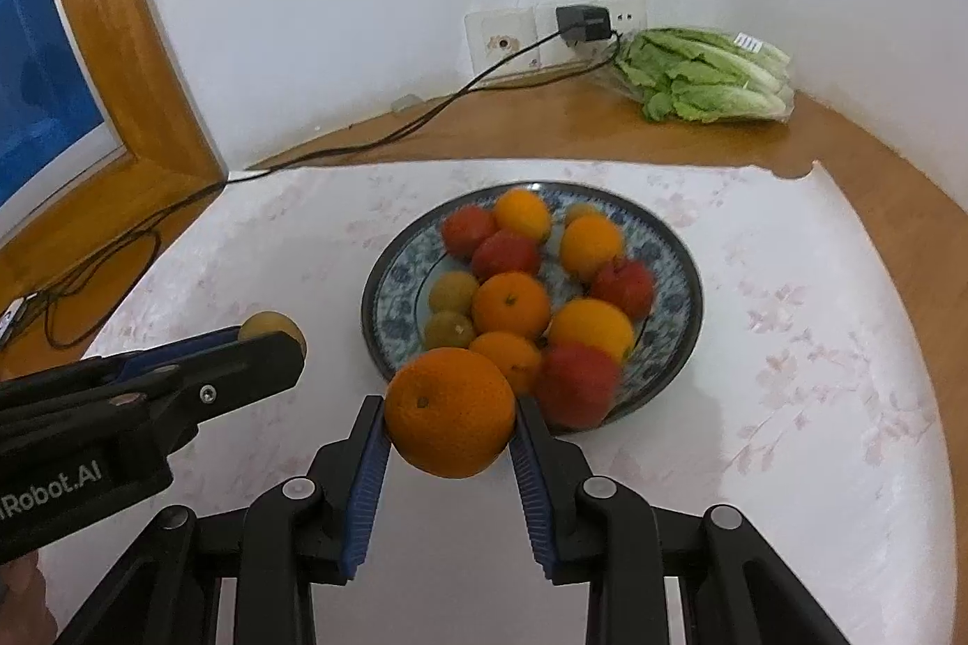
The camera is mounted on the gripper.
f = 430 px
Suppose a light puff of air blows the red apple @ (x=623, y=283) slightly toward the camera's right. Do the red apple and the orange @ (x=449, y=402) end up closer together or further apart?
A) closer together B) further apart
B)
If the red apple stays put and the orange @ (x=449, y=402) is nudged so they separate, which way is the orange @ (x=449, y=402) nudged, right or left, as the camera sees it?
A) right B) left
B)
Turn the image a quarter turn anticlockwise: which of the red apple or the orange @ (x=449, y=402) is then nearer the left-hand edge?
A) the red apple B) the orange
A)
